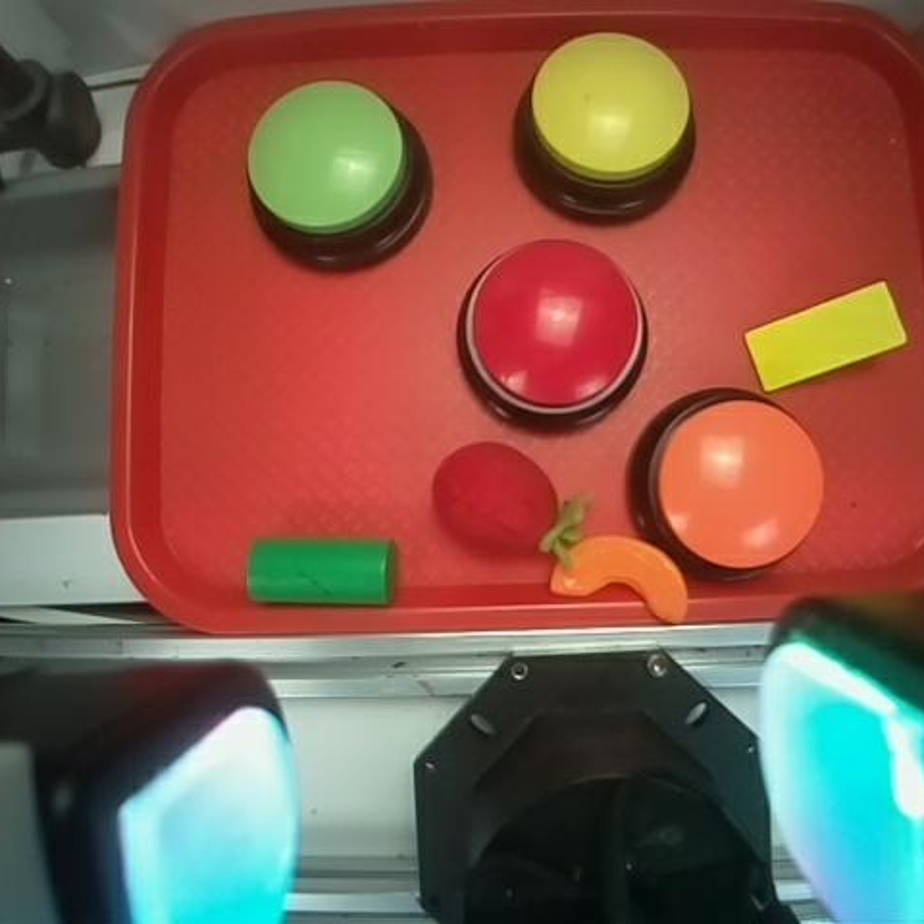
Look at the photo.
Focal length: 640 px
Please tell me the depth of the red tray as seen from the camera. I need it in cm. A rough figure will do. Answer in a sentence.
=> The distance between the camera and the red tray comes out to 29 cm.
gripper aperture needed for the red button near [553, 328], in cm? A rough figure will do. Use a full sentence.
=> The estimated width of the red button near [553, 328] is 8 cm.
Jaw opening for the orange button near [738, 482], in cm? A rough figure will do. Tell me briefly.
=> The orange button near [738, 482] is approximately 7 cm in width.
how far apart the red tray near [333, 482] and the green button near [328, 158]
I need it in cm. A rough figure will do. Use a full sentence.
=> Measured in 3D, the distance from the red tray to the green button near [328, 158] is 14 cm.
